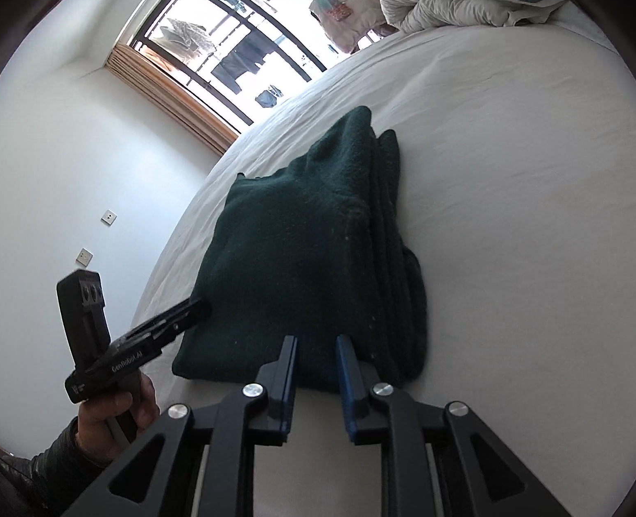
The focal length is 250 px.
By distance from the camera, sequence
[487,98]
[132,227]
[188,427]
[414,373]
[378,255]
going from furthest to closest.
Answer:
1. [132,227]
2. [487,98]
3. [378,255]
4. [414,373]
5. [188,427]

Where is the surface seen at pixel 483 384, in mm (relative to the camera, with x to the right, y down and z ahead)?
(74, 54, 85)

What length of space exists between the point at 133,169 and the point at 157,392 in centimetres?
199.6

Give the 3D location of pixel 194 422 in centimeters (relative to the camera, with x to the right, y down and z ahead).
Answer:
(-4.0, 5.2, 6.2)

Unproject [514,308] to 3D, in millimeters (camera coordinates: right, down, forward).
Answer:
(96, 22, 94)

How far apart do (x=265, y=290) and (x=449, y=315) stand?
119mm

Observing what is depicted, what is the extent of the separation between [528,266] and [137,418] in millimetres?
336

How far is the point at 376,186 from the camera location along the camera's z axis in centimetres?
17.1

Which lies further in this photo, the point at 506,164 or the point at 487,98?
the point at 487,98

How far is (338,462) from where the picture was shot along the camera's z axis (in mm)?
98

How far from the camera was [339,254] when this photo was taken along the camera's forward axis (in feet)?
0.448

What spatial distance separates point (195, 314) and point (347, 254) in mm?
158

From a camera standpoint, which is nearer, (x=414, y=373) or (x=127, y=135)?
(x=414, y=373)

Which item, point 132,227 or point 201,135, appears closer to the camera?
point 132,227

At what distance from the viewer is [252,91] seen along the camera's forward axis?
230.2 cm

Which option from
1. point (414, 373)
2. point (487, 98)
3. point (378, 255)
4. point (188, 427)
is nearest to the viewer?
point (188, 427)

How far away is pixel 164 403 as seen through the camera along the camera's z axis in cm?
23.0

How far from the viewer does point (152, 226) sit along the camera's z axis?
155.4 cm

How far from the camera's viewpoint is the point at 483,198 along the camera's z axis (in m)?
0.142

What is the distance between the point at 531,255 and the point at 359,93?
525 millimetres

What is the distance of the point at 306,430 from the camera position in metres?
0.121

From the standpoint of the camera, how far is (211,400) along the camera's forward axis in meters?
0.185

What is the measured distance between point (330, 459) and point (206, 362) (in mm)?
135
